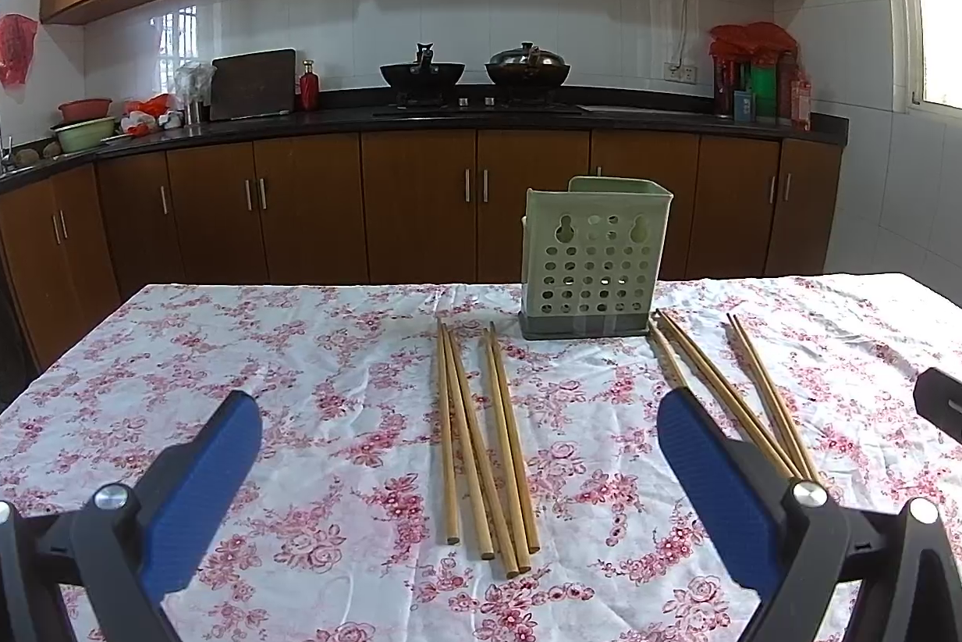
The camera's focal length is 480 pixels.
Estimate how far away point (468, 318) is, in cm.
48.8
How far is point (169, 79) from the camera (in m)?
1.926
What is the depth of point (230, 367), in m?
0.392
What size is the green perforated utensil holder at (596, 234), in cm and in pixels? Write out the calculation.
Actual size ≈ 15.6 cm
Opposite edges: (592, 336), (600, 177)
Apparent size = √((600 - 592)² + (336 - 177)²) = 159 px
